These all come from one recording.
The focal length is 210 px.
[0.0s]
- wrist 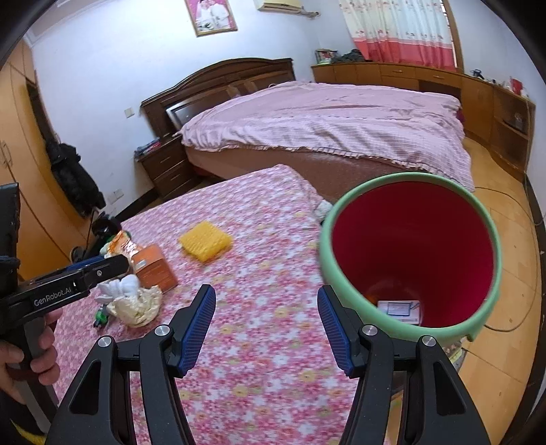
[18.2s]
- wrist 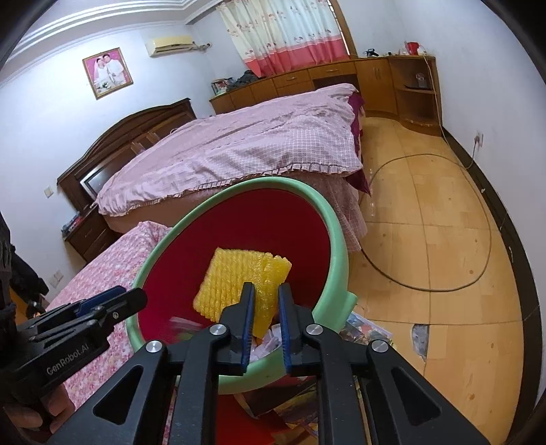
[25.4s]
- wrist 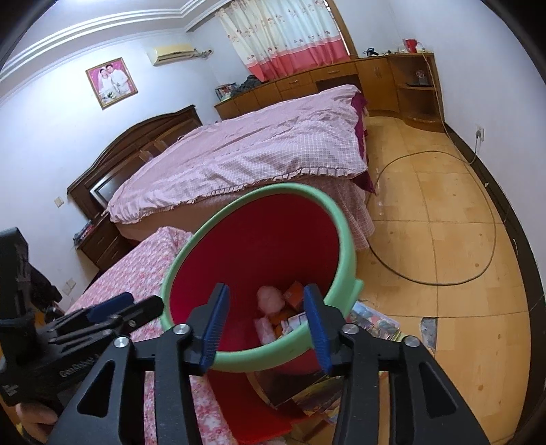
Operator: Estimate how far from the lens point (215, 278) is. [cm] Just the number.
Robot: 33.1
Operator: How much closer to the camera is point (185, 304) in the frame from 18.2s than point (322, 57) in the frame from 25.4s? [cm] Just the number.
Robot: 182.3
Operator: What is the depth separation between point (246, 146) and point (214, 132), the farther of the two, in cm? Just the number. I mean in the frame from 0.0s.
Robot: 29.8
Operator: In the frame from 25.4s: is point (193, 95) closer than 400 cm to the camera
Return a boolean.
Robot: True
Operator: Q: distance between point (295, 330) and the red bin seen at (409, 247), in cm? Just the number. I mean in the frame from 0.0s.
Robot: 27.4
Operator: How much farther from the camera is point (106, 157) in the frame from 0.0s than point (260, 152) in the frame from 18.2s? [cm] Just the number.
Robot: 83.2
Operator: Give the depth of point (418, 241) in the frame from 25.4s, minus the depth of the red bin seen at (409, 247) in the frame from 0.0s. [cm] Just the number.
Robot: 43.9
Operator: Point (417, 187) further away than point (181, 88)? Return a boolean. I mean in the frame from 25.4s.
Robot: False
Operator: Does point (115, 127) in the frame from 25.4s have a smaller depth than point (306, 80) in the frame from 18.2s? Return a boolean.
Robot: True
